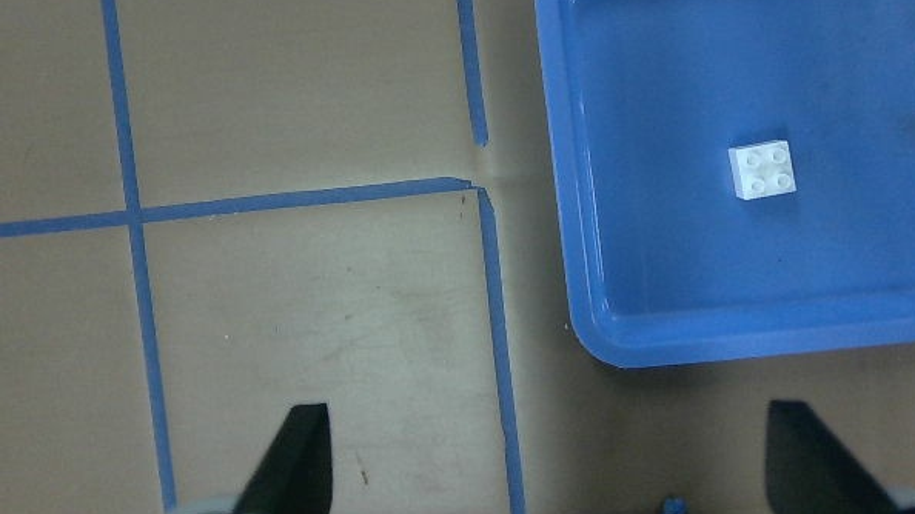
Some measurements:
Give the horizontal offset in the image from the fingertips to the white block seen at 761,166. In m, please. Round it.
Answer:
Right by 0.15 m.
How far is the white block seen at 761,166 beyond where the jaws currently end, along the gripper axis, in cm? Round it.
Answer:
28 cm.
